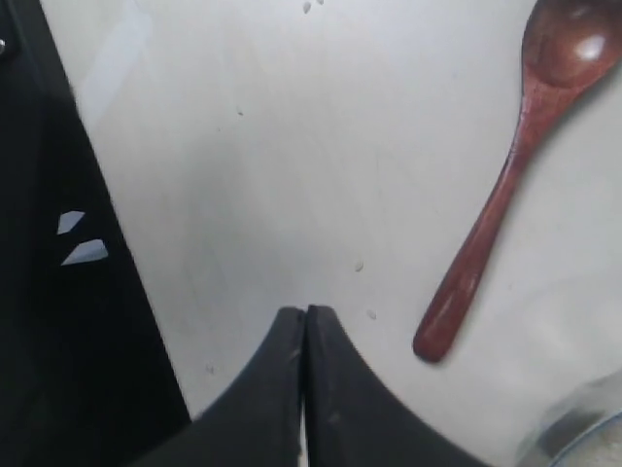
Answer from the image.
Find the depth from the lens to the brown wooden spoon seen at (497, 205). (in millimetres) 201 millimetres.
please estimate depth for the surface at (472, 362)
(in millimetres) 221 millimetres.
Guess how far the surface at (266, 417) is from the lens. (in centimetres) 7.1 centimetres.
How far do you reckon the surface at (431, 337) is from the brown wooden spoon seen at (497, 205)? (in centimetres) 6.4 centimetres.
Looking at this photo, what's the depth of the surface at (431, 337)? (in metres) 0.214 metres.
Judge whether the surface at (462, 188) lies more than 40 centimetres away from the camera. No.
